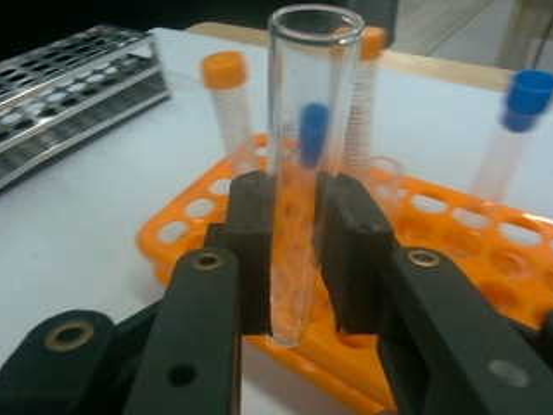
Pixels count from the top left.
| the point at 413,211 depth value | 205 mm. |
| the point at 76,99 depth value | 360 mm. |
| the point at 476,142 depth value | 322 mm. |
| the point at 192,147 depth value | 359 mm. |
